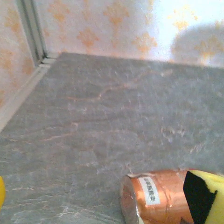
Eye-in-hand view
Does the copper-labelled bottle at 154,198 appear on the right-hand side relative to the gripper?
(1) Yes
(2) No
(1) Yes
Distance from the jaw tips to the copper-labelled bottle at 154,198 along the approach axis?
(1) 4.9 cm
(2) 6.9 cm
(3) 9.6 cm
(1) 4.9 cm
